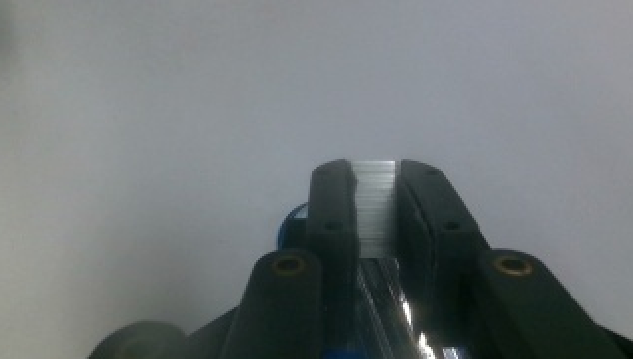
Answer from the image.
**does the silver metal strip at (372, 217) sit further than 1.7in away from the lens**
yep

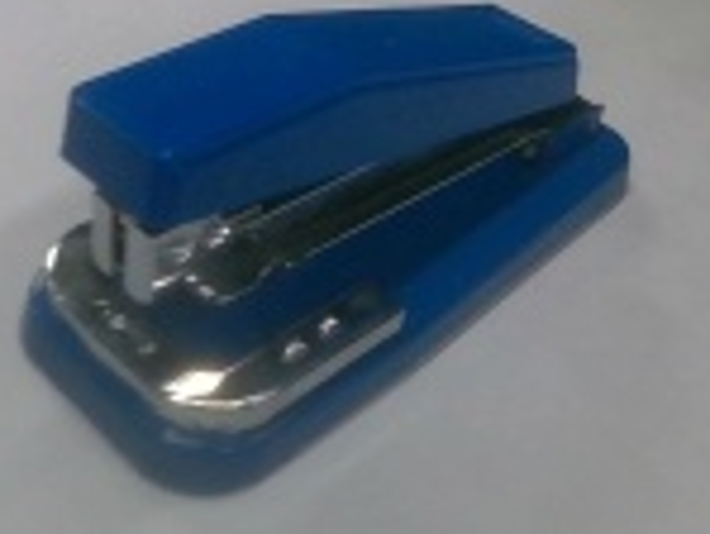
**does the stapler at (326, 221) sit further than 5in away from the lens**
yep

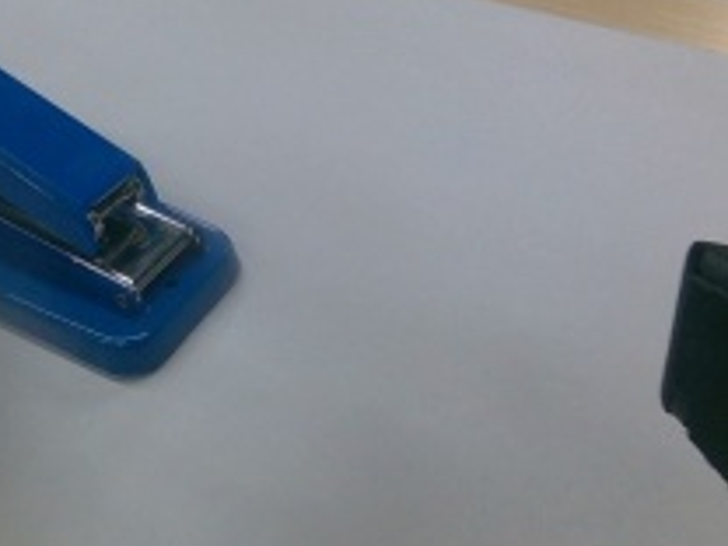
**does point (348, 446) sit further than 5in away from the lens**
yep

